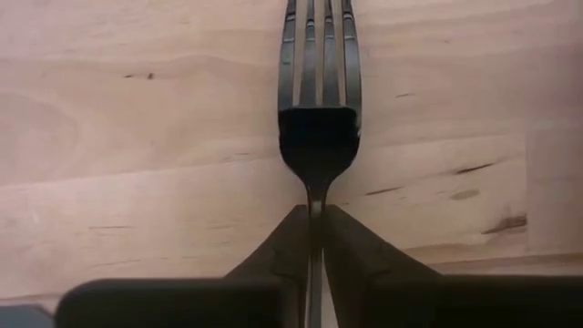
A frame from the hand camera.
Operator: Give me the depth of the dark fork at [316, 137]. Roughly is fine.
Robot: Roughly 9 cm.
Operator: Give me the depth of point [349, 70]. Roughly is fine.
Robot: Roughly 9 cm.
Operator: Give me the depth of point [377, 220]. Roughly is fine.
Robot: Roughly 11 cm.
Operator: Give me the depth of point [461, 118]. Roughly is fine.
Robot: Roughly 10 cm.
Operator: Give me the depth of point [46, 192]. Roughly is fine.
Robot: Roughly 11 cm.
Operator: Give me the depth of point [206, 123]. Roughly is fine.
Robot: Roughly 10 cm.
